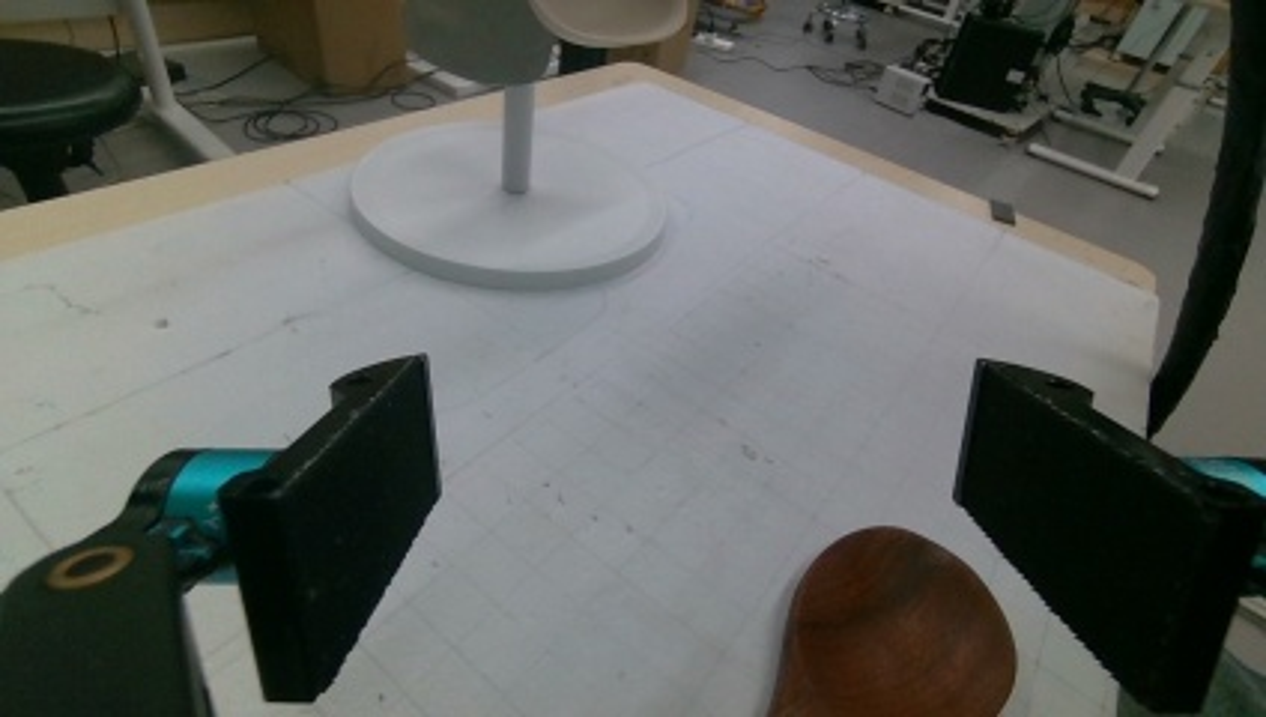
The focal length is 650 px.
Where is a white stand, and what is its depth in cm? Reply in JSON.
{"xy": [556, 231], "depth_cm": 40.4}
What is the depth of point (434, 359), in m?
0.317
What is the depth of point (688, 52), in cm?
295.2
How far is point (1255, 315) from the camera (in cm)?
192.1
